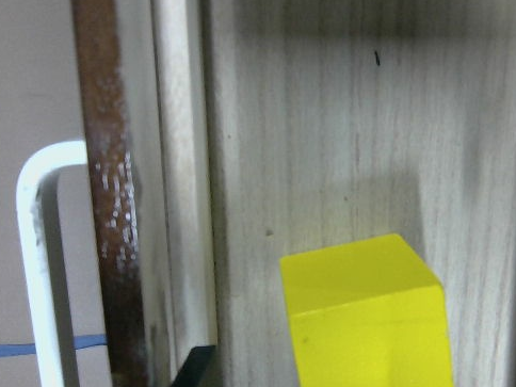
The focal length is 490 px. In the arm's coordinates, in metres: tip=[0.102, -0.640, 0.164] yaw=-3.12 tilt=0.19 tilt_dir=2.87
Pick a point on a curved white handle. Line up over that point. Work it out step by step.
Curved white handle: pixel (37, 182)
Where the gripper would land: (365, 353)
Error right in the picture ≈ -0.096 m
Error up in the picture ≈ 0.059 m
Picture right, in the arm's axes = (cos(yaw), sin(yaw)) = (cos(-3.12), sin(-3.12)) = (-1.000, -0.022)
Picture up, in the arm's axes = (-sin(yaw), cos(yaw)) = (0.022, -1.000)
Move = error right × picture right + error up × picture up = -0.096 × (-1.000, -0.022) + 0.059 × (0.022, -1.000) = (0.097, -0.057) m
New position = tip + move = (0.102, -0.640) + (0.097, -0.057) = (0.199, -0.697) m
Length of the move = √(0.097² + (-0.057)²) = 0.113 m
Lined up before the move (within 0.02 m)? 0.113 ≥ 0.02, so no
